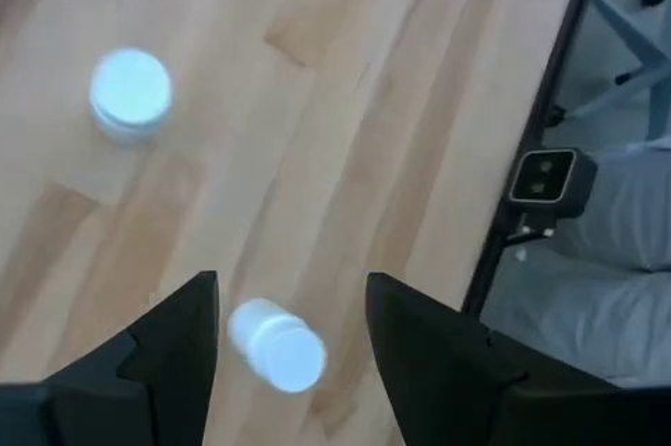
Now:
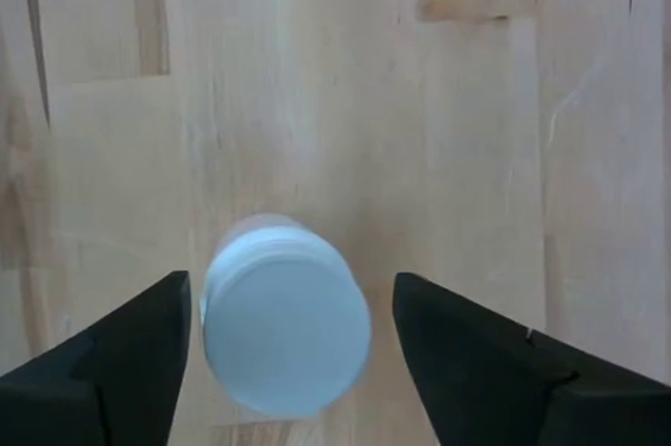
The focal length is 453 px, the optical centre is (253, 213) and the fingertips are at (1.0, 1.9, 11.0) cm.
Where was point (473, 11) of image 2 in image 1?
[293, 50]
